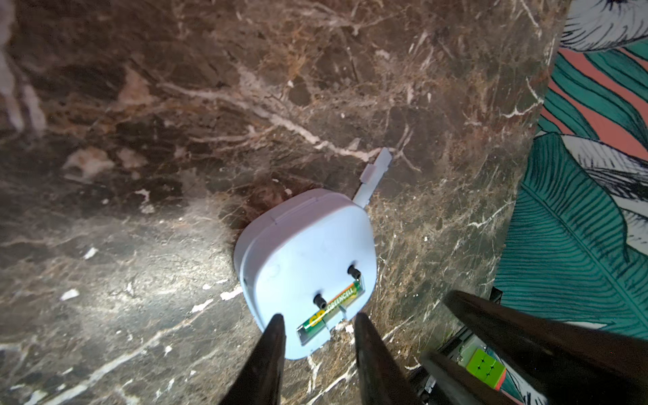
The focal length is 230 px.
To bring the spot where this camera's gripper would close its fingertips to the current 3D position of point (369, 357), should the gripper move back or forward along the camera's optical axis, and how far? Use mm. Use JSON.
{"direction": "back", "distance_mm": 24}

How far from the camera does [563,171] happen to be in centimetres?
45.7

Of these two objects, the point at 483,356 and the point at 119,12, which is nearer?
the point at 119,12

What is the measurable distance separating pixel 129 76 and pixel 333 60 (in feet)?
0.38

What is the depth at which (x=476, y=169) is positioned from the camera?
0.32 meters

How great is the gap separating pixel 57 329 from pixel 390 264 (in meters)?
0.25

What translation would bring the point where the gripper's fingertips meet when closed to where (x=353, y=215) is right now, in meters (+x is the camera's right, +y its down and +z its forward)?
(0.023, -0.039, 0.050)

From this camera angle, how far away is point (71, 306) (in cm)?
10.8

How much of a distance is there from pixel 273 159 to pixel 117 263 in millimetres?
96

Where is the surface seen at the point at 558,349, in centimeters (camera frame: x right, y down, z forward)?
(10.8, 6.4, 10.2)

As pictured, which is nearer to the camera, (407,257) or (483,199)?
(407,257)

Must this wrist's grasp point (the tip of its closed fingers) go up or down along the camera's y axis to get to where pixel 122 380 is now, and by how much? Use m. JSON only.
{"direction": "down", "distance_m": 0.047}

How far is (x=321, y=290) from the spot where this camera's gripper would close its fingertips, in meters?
0.05

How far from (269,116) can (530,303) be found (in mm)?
709

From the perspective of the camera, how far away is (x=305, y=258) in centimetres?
13.0

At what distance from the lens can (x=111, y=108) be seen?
0.10 metres

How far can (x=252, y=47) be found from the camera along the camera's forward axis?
0.410 feet

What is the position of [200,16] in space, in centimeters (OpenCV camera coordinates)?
(-5.6, -8.1, 10.9)

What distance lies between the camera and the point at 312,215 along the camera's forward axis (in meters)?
0.13

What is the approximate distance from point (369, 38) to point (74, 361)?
0.25 meters

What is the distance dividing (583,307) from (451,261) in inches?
14.47

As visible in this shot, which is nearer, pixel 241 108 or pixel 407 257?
pixel 241 108

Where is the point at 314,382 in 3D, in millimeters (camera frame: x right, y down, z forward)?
(-3, 175, 228)

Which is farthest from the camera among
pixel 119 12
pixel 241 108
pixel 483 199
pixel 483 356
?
pixel 483 356

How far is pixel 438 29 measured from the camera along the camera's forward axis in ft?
0.68

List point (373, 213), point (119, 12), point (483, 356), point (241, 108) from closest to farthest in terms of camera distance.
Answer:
point (119, 12)
point (241, 108)
point (373, 213)
point (483, 356)

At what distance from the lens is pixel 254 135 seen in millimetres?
137
